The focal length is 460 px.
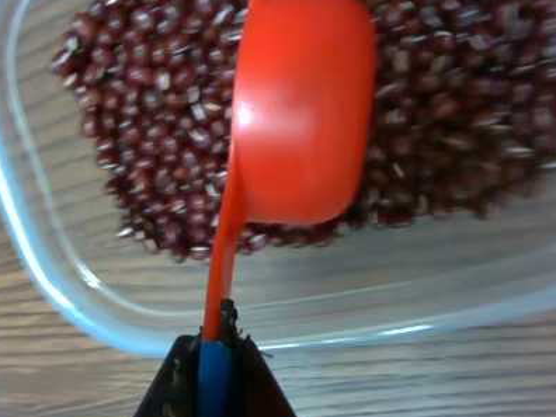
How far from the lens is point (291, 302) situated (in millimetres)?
192

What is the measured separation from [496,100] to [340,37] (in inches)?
2.00

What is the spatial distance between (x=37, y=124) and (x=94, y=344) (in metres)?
0.107

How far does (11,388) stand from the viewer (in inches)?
8.98

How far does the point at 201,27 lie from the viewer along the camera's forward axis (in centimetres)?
12.6

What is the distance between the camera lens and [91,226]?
195mm

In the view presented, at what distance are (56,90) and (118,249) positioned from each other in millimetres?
73

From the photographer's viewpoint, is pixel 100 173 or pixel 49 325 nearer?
pixel 100 173

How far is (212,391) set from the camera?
7.1 cm

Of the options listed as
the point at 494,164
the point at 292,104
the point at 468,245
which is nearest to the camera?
the point at 292,104

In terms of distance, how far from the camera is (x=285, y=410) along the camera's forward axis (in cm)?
6.5

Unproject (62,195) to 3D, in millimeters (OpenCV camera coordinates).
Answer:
(-96, -6, 193)

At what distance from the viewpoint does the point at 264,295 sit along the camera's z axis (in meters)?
0.193

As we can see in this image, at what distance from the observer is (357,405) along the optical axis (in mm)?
201

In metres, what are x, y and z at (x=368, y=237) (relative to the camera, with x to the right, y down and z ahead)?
(0.034, 0.011, 0.180)

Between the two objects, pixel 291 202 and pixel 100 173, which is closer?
pixel 291 202

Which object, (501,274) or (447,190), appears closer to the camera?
(447,190)

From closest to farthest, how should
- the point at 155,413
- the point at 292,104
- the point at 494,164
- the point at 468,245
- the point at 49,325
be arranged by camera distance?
the point at 155,413
the point at 292,104
the point at 494,164
the point at 468,245
the point at 49,325

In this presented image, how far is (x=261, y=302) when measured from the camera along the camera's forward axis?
194mm

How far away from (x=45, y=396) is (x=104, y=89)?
0.178 m

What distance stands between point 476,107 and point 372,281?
8.2 cm

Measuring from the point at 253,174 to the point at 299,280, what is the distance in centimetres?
9.7

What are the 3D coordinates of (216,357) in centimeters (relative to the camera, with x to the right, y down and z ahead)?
(-1.0, 2.5, 7.6)
